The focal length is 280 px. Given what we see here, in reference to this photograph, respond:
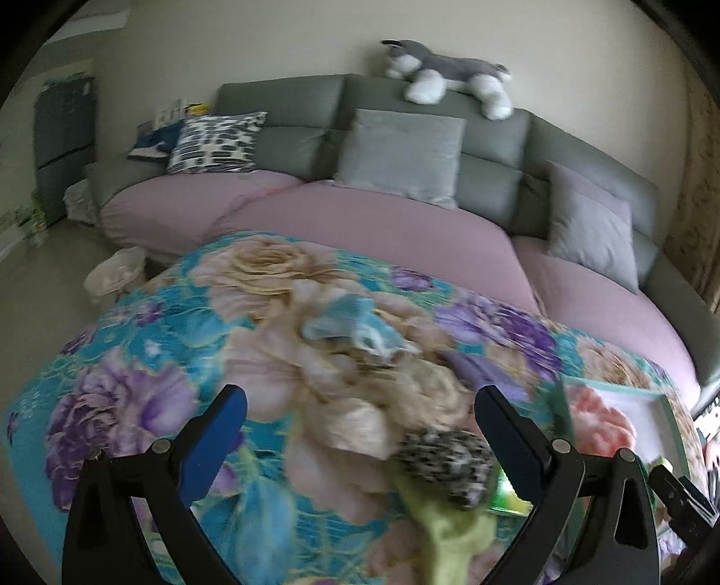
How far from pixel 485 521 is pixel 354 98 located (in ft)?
4.234

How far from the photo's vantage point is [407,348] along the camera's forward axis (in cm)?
28.3

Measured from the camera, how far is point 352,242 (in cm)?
50.9

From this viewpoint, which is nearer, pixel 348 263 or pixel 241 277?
pixel 241 277

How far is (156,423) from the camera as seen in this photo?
18.3cm

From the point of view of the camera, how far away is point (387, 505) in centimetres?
17.4

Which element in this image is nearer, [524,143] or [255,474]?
[255,474]

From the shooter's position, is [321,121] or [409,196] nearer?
[409,196]

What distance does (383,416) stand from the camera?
0.650ft

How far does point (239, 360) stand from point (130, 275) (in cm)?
72.6

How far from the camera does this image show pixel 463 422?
7.95 inches

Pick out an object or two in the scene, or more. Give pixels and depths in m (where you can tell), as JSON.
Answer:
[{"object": "grey sofa", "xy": [288, 104], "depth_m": 0.966}, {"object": "black-and-white scrunchie", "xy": [443, 468], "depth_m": 0.150}, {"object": "floral cloth", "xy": [135, 360], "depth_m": 0.223}, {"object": "yellow-green cloth", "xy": [449, 531], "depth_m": 0.143}, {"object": "plush husky", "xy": [449, 77]}]

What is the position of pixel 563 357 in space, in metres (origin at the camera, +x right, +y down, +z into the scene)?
(0.299, 0.070, 0.320)

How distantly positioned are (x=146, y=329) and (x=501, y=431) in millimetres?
350

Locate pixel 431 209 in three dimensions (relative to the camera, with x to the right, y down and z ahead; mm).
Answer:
(206, -284, 724)

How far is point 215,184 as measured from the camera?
0.754 meters

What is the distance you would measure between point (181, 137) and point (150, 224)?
530mm

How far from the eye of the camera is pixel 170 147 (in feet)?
2.829
